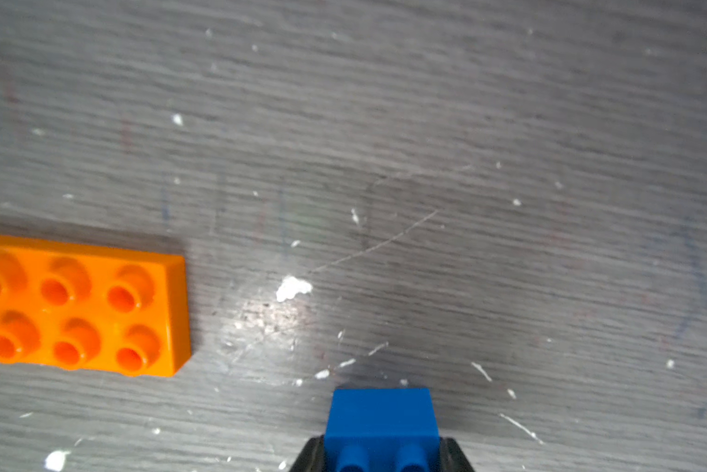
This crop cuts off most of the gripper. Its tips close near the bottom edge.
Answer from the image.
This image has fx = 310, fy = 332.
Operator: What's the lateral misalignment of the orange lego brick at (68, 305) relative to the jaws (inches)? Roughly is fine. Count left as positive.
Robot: +3
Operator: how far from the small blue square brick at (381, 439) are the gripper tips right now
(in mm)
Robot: 14
